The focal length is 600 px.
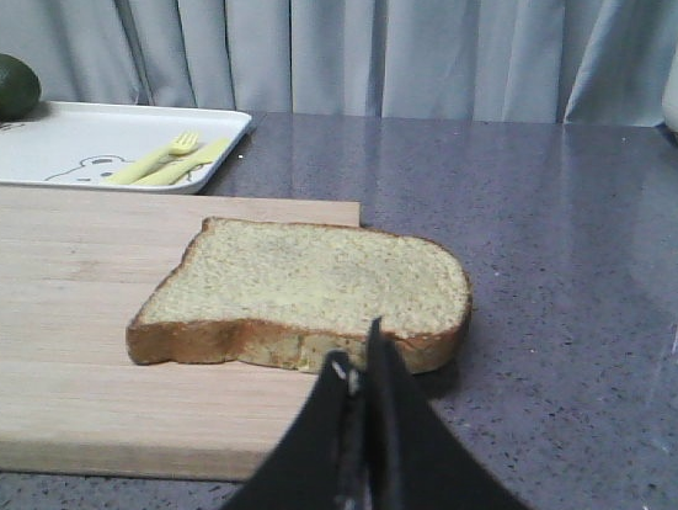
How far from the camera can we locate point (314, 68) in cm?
73.8

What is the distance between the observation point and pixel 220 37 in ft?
2.383

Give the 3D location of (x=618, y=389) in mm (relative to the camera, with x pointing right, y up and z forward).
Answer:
(125, -60, 272)

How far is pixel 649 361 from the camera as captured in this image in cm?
29.3

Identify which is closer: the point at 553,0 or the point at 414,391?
the point at 414,391

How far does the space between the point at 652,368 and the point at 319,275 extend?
0.535ft

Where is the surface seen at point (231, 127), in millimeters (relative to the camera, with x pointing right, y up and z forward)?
(-118, 140, 664)

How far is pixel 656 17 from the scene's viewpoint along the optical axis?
0.691 m

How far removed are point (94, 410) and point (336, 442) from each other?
6.81 inches

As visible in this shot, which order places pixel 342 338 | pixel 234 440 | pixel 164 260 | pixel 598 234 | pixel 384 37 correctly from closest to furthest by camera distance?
pixel 234 440 → pixel 342 338 → pixel 164 260 → pixel 598 234 → pixel 384 37

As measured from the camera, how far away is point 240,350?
0.254 meters

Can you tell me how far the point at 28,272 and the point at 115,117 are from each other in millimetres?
409

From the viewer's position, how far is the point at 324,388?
0.097 m

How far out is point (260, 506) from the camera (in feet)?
0.225

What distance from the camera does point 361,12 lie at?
0.712m

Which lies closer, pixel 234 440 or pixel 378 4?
pixel 234 440

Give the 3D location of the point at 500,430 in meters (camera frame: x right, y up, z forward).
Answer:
(0.065, -0.070, 0.247)

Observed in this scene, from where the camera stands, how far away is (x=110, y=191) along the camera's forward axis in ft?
1.405

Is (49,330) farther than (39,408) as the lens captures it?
Yes

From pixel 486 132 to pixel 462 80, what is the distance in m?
0.083

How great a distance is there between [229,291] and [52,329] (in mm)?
79

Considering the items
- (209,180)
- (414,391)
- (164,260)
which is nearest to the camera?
(414,391)

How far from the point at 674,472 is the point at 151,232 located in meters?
0.294
